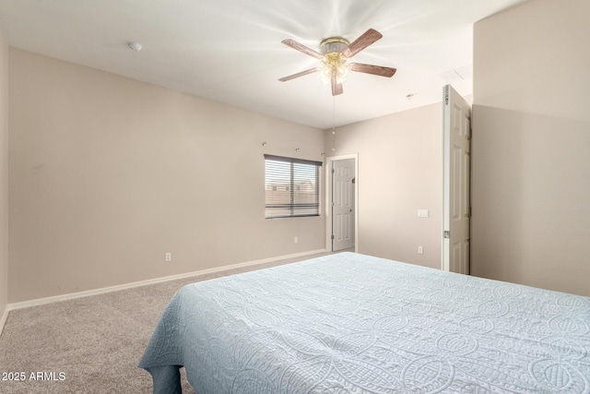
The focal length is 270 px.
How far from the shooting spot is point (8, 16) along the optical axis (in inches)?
88.4

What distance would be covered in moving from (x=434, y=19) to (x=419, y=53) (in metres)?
0.54

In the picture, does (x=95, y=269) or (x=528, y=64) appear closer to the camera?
(x=528, y=64)

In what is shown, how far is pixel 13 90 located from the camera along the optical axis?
9.07 ft

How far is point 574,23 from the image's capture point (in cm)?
183

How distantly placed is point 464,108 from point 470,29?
70 centimetres

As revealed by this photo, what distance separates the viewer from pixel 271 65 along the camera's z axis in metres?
3.01

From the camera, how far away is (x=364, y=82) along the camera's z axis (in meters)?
3.46

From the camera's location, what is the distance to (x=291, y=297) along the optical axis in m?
1.37

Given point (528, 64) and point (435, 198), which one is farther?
point (435, 198)

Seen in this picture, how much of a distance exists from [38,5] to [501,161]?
12.7ft

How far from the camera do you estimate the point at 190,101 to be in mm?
3961

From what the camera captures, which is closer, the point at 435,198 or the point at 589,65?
the point at 589,65

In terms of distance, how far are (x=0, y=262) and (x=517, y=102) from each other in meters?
4.67

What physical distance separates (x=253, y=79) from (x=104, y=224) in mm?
2557

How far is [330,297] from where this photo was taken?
137 cm

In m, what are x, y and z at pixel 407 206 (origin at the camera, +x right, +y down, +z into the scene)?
(1.92, 0.16, 4.57)

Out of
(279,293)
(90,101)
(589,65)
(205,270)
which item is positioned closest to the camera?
(279,293)

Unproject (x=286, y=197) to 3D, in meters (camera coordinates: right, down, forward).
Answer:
(-0.17, 0.02, 5.23)

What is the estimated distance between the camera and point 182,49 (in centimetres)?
270

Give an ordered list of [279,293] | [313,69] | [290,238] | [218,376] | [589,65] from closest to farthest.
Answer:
[218,376]
[279,293]
[589,65]
[313,69]
[290,238]

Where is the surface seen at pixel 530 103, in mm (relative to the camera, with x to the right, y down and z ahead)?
(1755, -694, 1998)

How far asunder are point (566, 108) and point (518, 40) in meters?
0.65
